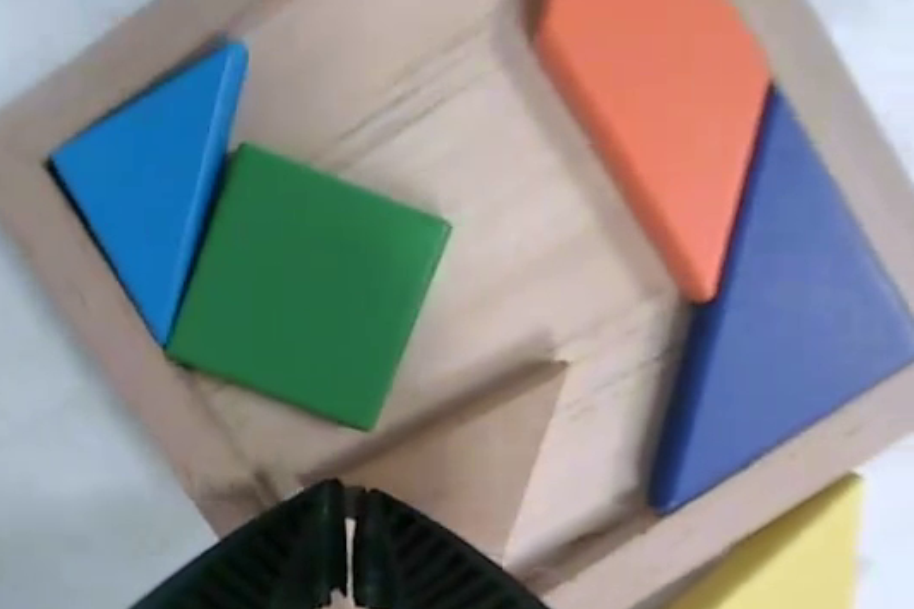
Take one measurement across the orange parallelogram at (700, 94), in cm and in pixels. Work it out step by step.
True size ~ 2.8 cm
Opposite edges: (602, 156), (765, 55)
Size in the image = sqrt((765 - 602)**2 + (156 - 55)**2) = 192 px
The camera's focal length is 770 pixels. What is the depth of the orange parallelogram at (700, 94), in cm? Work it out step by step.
Depth = focal length * true size / size in the image = 770 * 2.8 / 192 = 11.2 cm
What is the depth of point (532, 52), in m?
0.122
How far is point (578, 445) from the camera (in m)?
0.131
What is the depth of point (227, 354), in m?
0.123
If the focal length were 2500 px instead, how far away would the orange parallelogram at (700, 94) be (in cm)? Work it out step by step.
Depth = focal length * true size / size in the image = 2500 * 2.8 / 192 = 36.5 cm
